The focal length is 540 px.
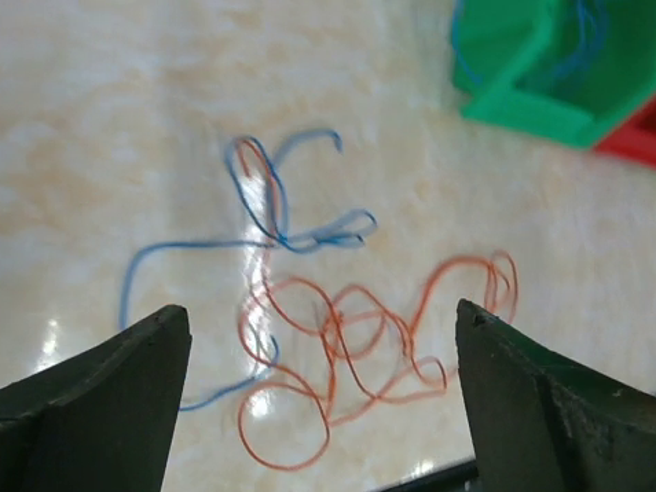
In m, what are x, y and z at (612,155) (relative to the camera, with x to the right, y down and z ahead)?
(0.243, -0.077, 0.461)

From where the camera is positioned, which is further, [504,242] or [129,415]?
[504,242]

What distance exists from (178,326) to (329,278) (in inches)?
7.95

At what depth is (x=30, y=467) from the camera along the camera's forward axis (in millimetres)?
69

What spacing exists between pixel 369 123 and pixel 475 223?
4.49 inches

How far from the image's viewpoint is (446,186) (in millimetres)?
374

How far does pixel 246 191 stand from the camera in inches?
11.91

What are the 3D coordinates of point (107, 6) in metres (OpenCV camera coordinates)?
(-0.107, -0.117, 0.257)

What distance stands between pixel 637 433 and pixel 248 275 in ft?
0.848

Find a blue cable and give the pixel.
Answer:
[268, 227]

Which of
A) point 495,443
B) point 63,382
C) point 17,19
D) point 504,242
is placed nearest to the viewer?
point 63,382

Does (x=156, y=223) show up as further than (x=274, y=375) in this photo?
No

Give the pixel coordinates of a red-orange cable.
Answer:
[343,344]

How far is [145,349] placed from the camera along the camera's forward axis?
0.367 feet

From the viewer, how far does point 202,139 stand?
287mm

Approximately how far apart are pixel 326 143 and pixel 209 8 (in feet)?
0.323

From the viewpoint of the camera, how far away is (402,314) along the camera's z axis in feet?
1.202

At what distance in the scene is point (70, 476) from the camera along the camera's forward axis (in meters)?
0.080

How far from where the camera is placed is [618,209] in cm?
47.3
